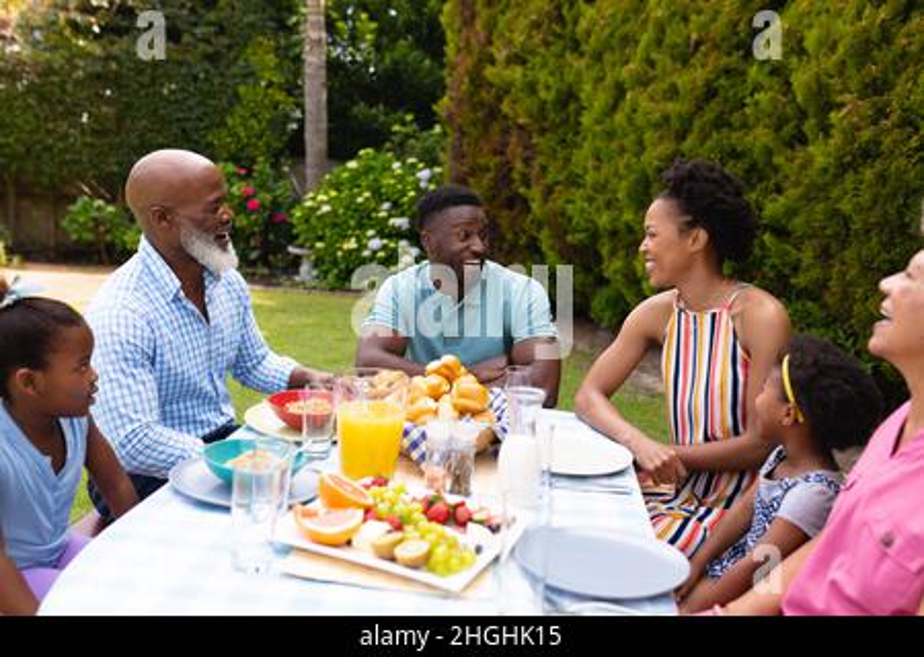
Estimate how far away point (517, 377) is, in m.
2.766
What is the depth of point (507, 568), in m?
1.946
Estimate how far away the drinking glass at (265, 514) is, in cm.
198.8
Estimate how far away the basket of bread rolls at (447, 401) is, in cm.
282.2
